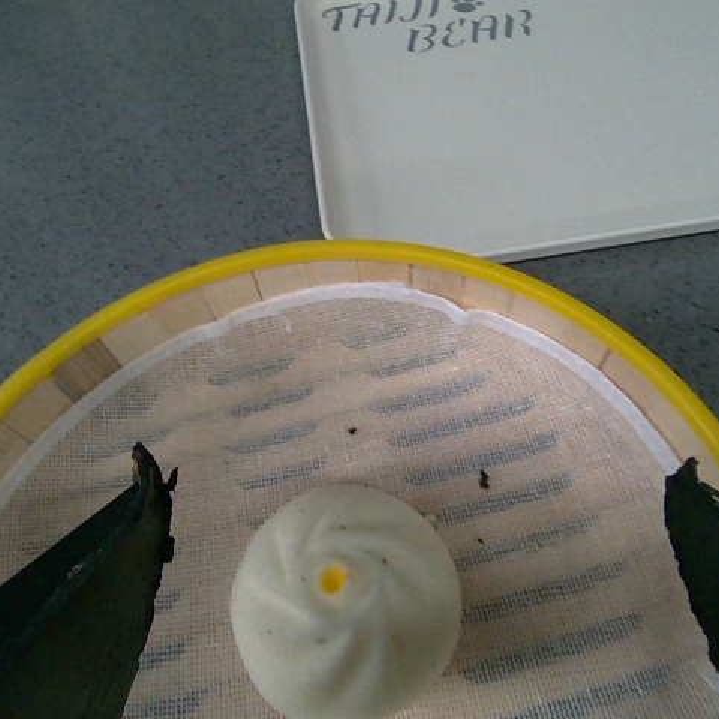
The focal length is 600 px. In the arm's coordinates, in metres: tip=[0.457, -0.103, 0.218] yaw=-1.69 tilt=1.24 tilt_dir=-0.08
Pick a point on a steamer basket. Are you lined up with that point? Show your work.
Steamer basket: pixel (262, 367)
Where the gripper would land if lowered straight down: (414, 593)
Gap right in the image: about -0.046 m
Gap up in the image: about 0.084 m
Image right, in the arm's axes = (cos(yaw), sin(yaw)) = (cos(-1.69), sin(-1.69)) = (-0.119, -0.993)
Image up, in the arm's axes = (-sin(yaw), cos(yaw)) = (0.993, -0.119)
Move = gap right * image right + gap up * image up = -0.046 * (-0.119, -0.993) + 0.084 * (0.993, -0.119) = (0.089, 0.036) m
Target = tip + move = (0.457, -0.103) + (0.089, 0.036) = (0.546, -0.067) m
Length of the move = sqrt(0.089^2 + 0.036^2) = 0.096 m
Lined up (within 0.02 m)? 0.096 >= 0.02, so no
